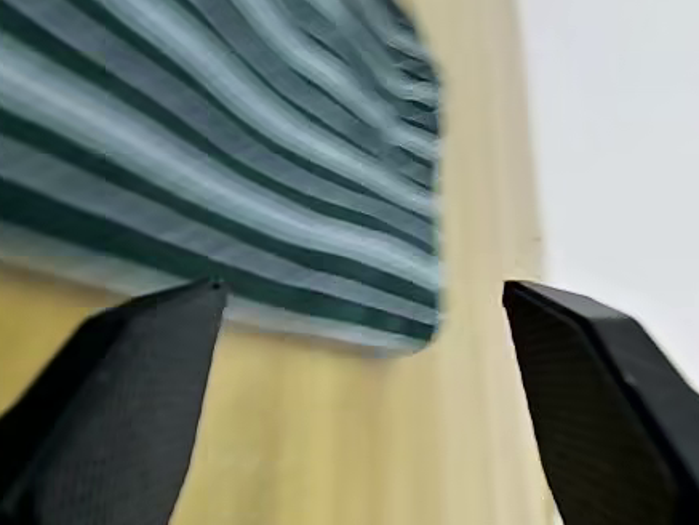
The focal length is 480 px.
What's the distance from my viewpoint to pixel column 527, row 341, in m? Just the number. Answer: 0.091
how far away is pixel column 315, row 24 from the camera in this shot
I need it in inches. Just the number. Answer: 9.8
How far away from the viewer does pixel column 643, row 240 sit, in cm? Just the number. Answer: 58.9
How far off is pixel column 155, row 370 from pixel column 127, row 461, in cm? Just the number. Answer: 1.3
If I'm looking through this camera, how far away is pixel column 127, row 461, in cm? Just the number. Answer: 6.4
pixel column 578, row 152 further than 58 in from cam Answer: no
